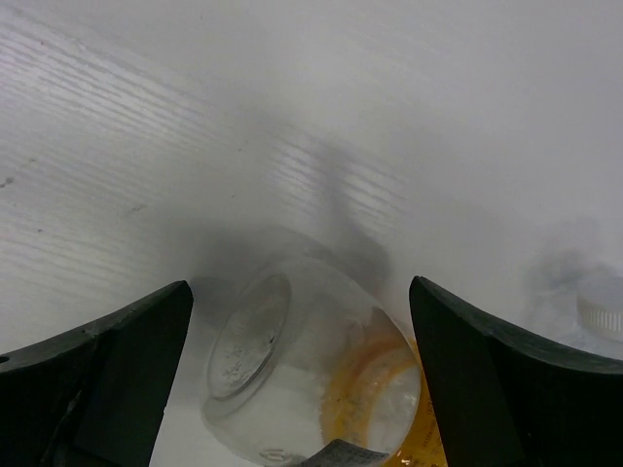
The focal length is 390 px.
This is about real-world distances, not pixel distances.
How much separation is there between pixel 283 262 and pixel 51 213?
0.293 feet

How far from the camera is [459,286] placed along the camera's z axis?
0.599 feet

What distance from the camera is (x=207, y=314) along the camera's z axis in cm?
16.2

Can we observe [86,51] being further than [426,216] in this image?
No

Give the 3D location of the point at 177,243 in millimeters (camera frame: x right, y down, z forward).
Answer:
(-54, 3, 152)

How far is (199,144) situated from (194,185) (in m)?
0.016

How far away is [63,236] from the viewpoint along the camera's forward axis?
14.4cm

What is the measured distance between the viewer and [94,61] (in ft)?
0.432

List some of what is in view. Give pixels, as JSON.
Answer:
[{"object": "orange label", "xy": [428, 435]}]

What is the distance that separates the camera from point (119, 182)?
14.3cm

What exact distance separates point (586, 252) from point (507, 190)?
60 millimetres

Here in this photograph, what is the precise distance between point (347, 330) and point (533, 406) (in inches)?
2.62

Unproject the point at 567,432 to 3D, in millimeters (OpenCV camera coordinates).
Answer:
(39, 30, 59)

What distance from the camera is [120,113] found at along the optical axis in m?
0.137

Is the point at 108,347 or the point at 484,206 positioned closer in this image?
the point at 108,347

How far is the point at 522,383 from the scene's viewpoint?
0.068 meters

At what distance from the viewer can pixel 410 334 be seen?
0.183m

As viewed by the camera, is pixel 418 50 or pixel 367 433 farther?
pixel 418 50
